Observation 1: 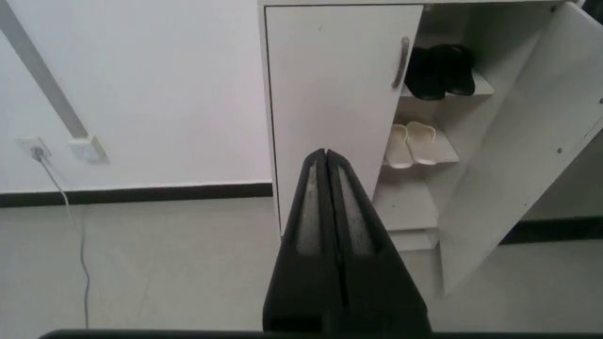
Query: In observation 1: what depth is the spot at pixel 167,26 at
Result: around 675 millimetres
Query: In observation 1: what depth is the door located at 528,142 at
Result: around 558 millimetres
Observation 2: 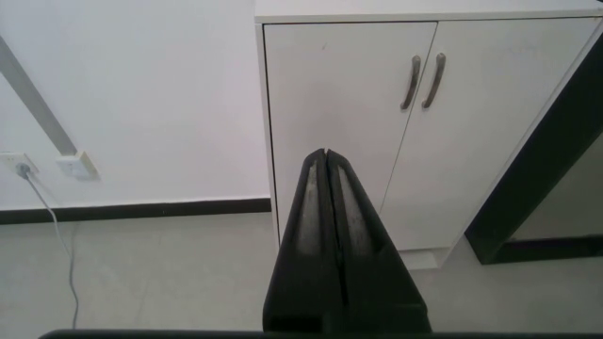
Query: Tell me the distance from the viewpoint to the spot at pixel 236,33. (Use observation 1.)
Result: around 693 millimetres
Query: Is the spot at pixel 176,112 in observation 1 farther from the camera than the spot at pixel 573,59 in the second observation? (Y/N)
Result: Y
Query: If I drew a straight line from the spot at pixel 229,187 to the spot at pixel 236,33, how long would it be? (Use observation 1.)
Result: around 520 millimetres
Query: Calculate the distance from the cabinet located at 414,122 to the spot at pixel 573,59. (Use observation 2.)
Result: around 243 millimetres
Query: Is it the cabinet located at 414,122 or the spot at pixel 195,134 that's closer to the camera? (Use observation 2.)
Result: the cabinet located at 414,122
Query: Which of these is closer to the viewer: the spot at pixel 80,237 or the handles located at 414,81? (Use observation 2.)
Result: the handles located at 414,81
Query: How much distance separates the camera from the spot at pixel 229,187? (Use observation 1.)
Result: around 1052 millimetres
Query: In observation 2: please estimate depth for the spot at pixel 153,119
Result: around 764 millimetres
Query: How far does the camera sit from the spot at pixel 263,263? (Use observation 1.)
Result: around 939 millimetres
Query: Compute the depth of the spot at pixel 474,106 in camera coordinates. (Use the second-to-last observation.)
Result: around 706 millimetres
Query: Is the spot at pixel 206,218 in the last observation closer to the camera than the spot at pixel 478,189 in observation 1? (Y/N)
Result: N
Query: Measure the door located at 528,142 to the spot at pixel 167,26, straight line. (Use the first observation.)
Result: around 765 millimetres
